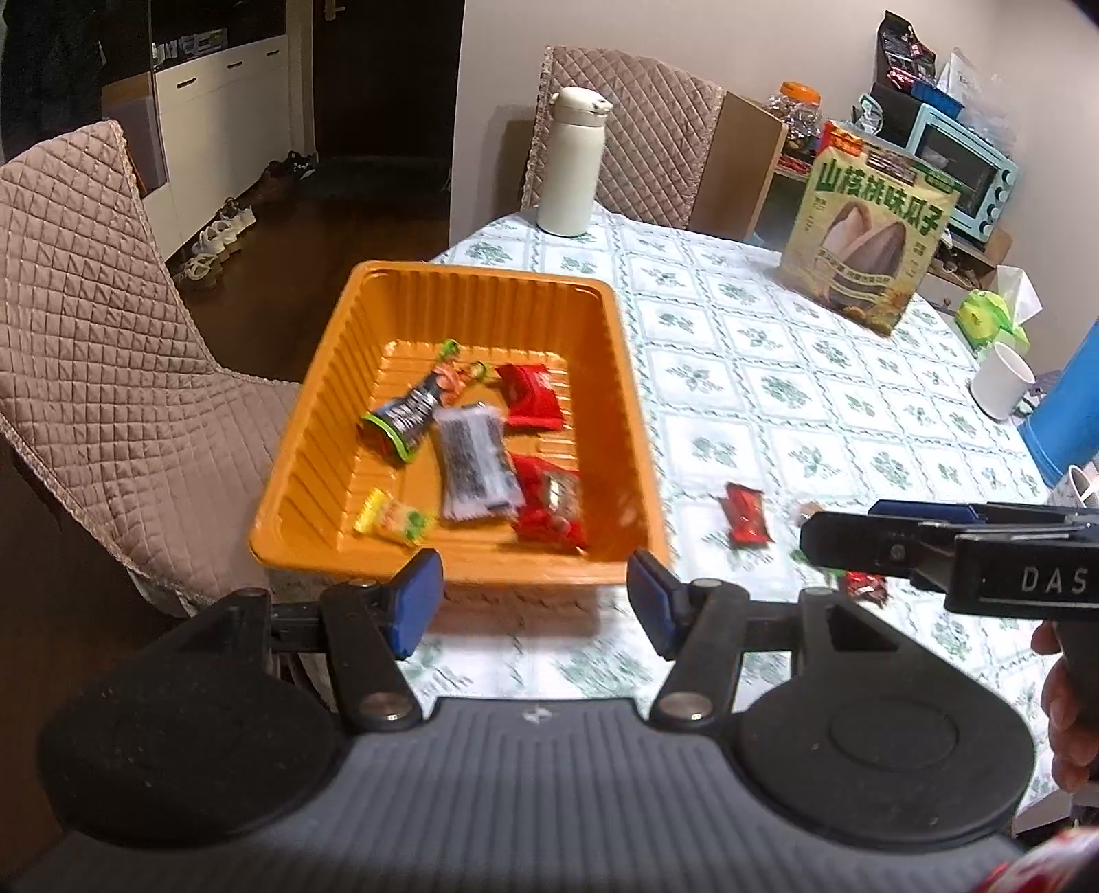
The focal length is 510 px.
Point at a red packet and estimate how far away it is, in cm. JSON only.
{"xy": [532, 401], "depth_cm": 37.1}
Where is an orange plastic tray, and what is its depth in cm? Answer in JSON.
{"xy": [395, 314], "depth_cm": 41.2}
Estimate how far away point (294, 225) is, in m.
2.06
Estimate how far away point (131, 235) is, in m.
0.55
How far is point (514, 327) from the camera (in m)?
0.43
